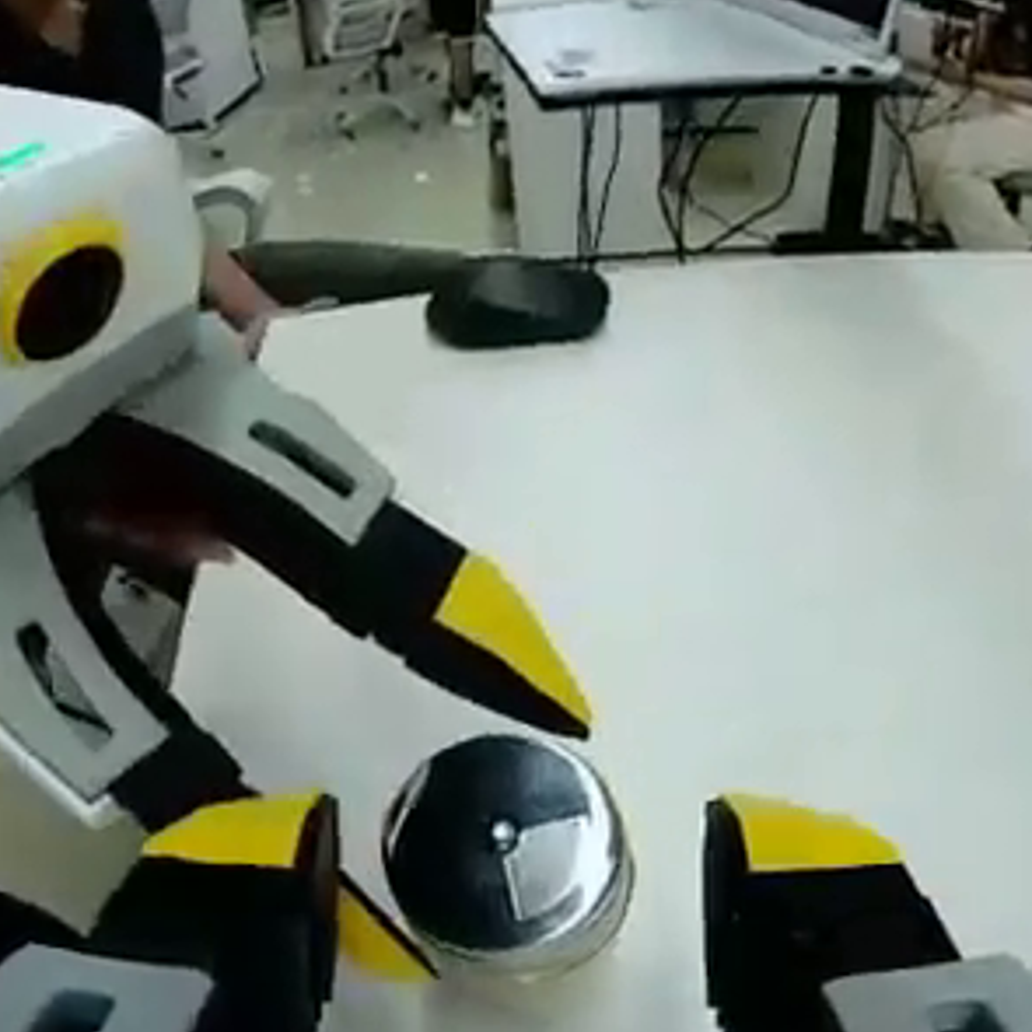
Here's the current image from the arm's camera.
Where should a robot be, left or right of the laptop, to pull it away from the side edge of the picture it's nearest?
left

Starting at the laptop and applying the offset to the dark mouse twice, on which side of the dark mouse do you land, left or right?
left

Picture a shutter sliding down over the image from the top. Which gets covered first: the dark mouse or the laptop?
the laptop

